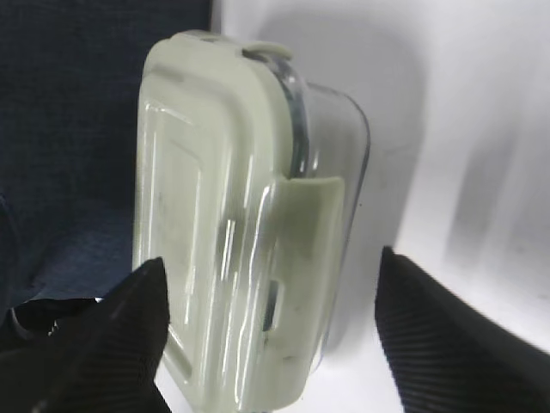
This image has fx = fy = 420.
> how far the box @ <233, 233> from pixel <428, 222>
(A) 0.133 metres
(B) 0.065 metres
(B) 0.065 metres
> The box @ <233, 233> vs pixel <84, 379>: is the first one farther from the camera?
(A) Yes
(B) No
(A) Yes
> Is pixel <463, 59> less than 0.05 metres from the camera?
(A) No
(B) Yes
(A) No
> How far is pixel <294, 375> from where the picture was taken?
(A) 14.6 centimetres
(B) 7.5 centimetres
(A) 14.6 centimetres
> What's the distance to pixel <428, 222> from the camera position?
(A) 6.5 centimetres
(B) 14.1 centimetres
(B) 14.1 centimetres
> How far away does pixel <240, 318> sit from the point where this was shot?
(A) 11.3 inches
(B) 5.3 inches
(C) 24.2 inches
(B) 5.3 inches
